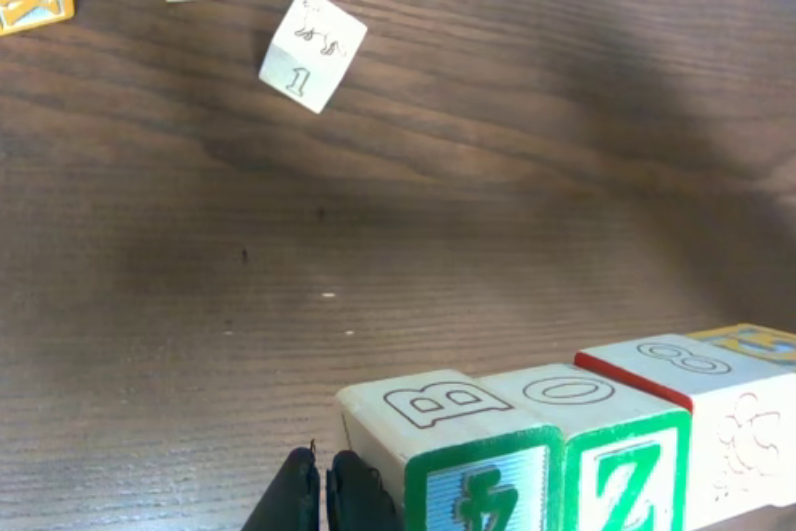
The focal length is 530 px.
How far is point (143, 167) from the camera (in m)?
0.202
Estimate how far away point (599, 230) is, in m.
0.274
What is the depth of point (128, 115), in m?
0.203
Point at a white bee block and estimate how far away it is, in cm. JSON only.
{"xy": [314, 46], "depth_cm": 20.0}
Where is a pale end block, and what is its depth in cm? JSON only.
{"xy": [461, 452], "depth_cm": 7.9}
